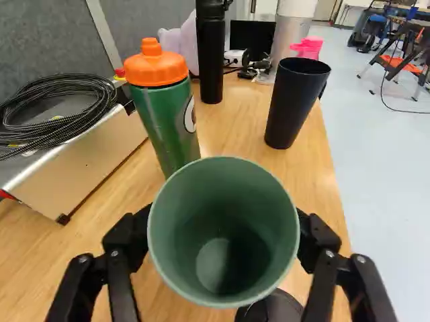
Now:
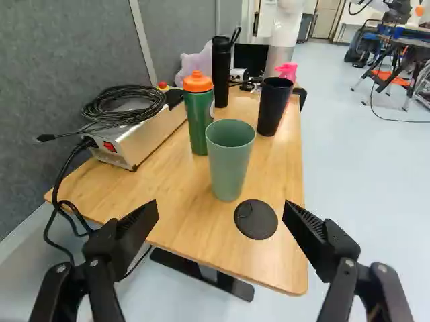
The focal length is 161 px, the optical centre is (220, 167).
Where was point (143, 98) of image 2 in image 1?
[86, 94]
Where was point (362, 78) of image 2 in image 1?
[370, 64]
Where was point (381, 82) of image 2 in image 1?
[392, 68]
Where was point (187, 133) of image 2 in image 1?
hidden
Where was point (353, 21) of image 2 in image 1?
[357, 3]
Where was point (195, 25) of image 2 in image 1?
out of view
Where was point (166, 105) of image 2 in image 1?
[119, 106]
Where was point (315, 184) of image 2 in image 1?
hidden
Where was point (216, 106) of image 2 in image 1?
[204, 103]
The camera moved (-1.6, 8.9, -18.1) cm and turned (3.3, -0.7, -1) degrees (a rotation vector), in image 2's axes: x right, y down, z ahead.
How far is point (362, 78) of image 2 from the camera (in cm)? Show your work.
In image 1: (370, 64)
Lens distortion: too large to triangulate
Depth ≈ 263.6 cm
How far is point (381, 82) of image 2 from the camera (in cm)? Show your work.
In image 1: (392, 68)
Lens distortion: too large to triangulate
Depth ≈ 220.8 cm
